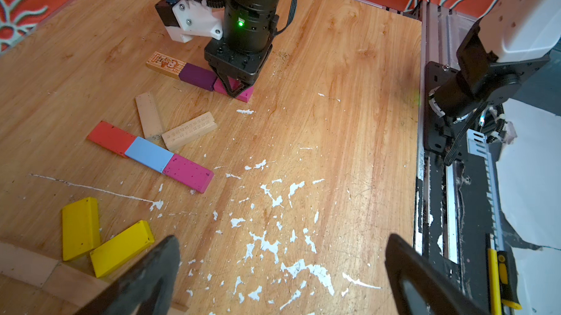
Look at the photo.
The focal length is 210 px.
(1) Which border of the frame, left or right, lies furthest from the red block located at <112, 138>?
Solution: right
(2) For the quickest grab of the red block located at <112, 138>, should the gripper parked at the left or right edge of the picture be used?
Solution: left
